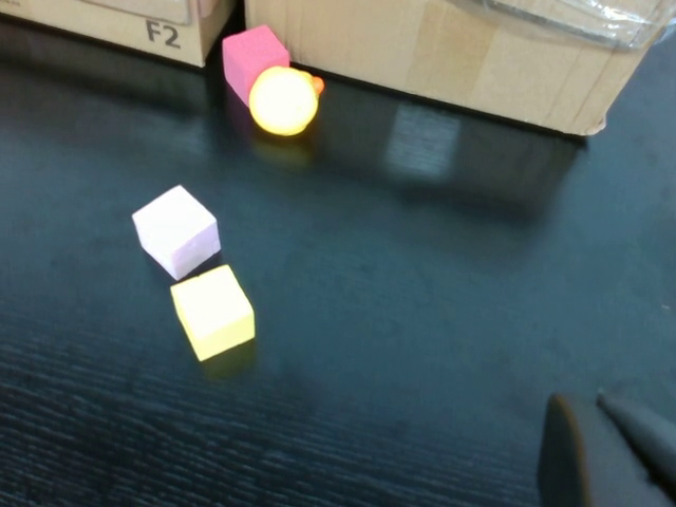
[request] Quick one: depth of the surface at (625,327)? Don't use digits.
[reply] four hundred sixteen millimetres
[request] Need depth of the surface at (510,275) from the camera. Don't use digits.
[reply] four hundred twenty-seven millimetres
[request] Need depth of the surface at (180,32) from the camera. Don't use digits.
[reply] four hundred sixty-seven millimetres
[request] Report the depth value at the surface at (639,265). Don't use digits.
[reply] four hundred forty-three millimetres
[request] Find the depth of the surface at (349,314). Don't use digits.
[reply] three hundred ninety-nine millimetres
